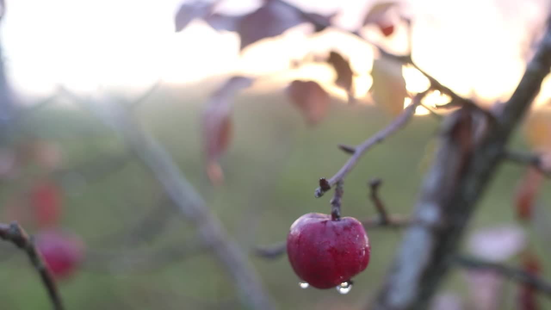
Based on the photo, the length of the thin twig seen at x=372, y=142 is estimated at 2 inches.
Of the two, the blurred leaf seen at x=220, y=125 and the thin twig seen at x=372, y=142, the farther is the blurred leaf.
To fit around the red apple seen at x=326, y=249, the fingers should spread 1 inch.
